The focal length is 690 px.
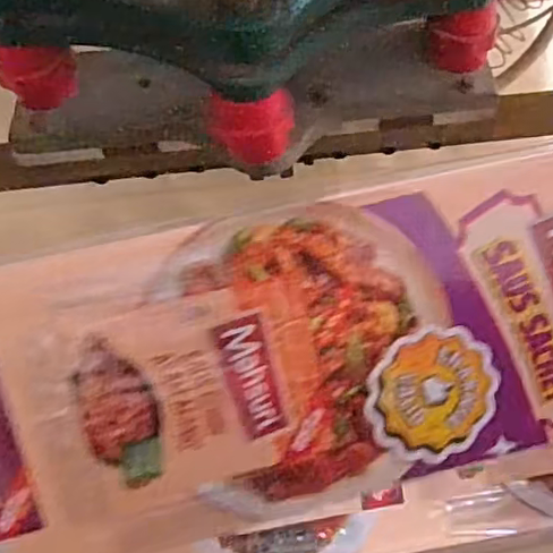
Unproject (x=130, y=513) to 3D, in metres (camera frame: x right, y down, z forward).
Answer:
(-0.053, 0.088, 0.286)

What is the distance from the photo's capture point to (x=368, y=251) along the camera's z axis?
25.4 centimetres

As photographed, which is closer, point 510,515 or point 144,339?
point 144,339

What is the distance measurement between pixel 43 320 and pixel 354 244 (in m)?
0.111

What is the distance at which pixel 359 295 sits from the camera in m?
0.261

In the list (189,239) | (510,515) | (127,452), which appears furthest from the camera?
(510,515)

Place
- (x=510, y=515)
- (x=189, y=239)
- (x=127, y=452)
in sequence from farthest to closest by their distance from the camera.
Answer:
1. (x=510, y=515)
2. (x=127, y=452)
3. (x=189, y=239)

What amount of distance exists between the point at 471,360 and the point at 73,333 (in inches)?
5.85

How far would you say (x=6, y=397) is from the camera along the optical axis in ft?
0.870

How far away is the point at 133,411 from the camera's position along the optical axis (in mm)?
271

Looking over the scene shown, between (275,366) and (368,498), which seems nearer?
(275,366)

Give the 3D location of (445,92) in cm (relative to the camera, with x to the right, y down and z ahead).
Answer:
(9.2, -10.0, 35.8)

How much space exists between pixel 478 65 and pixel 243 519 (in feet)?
0.821

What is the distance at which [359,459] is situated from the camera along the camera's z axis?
0.931 ft

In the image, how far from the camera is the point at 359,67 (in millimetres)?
339

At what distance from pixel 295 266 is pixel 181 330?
46 millimetres

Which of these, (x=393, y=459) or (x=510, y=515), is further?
(x=510, y=515)

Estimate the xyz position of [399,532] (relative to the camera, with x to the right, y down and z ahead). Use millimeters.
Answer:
(64, 129, 367)

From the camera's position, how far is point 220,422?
0.274m

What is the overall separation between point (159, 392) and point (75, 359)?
32 millimetres

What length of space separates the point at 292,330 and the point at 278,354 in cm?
1.1

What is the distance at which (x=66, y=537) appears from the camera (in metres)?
0.287

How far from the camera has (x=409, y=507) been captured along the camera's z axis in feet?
1.211
